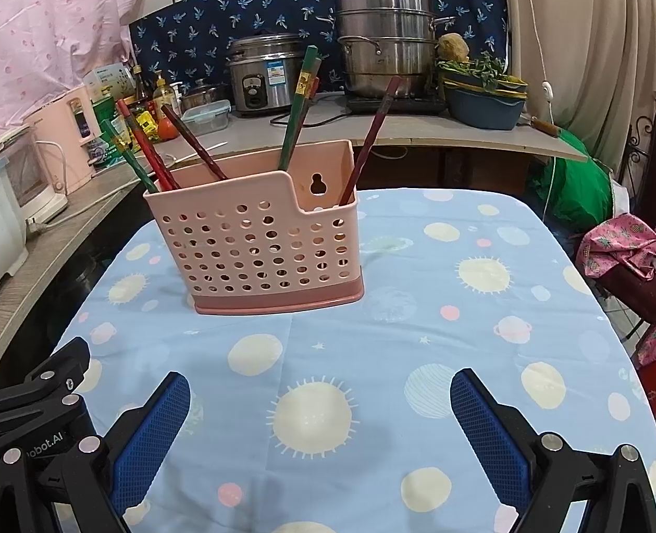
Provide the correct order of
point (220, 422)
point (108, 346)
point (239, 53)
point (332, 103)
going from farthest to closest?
1. point (332, 103)
2. point (239, 53)
3. point (108, 346)
4. point (220, 422)

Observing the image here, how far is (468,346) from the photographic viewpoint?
0.261 metres

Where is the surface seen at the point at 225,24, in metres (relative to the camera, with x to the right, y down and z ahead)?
(-0.368, -0.905, 0.902)

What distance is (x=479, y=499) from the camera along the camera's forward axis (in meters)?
0.160

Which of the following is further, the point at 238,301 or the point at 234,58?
the point at 234,58

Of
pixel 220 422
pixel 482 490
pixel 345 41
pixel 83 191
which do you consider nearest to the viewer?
pixel 482 490

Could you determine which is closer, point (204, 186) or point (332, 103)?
point (204, 186)

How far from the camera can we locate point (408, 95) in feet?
2.554

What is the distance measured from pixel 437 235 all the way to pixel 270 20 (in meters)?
1.041

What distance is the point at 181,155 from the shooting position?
69.4 centimetres

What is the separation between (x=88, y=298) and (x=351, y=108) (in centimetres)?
75.6

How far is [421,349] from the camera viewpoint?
0.266m

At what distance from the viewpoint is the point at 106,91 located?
733 mm

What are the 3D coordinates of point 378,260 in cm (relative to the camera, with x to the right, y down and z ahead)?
(5.8, -0.7, 36.7)

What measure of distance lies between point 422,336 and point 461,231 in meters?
0.188

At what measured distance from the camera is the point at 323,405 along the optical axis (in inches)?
9.29

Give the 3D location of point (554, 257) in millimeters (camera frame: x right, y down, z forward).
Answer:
(294, -16, 345)

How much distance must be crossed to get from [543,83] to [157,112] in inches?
48.54

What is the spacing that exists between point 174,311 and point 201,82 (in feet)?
3.300

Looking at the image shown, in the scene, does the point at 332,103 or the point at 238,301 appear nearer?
the point at 238,301

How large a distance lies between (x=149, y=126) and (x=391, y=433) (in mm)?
1077

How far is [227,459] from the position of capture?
0.204 metres

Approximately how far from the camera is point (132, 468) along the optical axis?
0.055 meters
